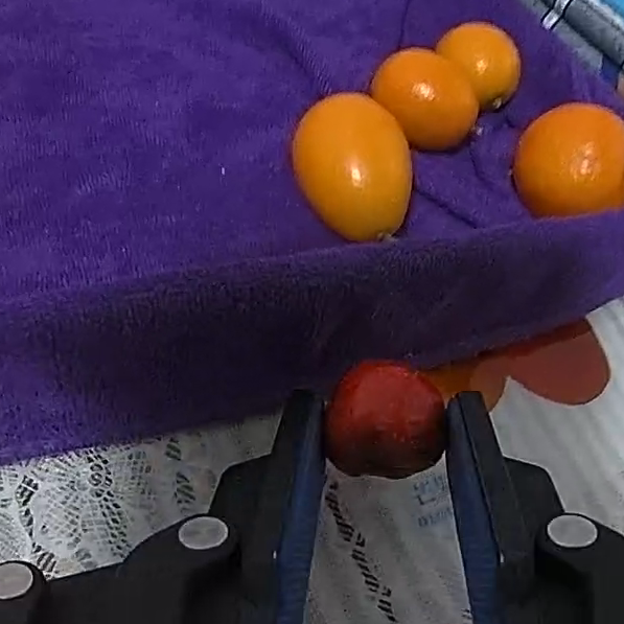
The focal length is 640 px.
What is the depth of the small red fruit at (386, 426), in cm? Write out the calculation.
Physical size ≈ 2.1 cm
Edge pixels: (382, 476), (392, 363)
Apparent size = sqrt((392 - 382)^2 + (476 - 363)^2) = 113 px
Depth = focal length * physical size / apparent size = 640 * 2.1 / 113 = 11.9 cm
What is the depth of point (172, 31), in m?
0.215
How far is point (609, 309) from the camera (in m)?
0.201
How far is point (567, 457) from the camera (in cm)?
15.8
